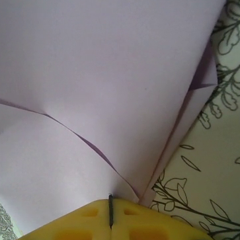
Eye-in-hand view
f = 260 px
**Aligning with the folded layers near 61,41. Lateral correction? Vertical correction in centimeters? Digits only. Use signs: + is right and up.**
-1.5, 5.9

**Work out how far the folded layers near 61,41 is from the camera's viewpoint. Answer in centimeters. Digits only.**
7.4

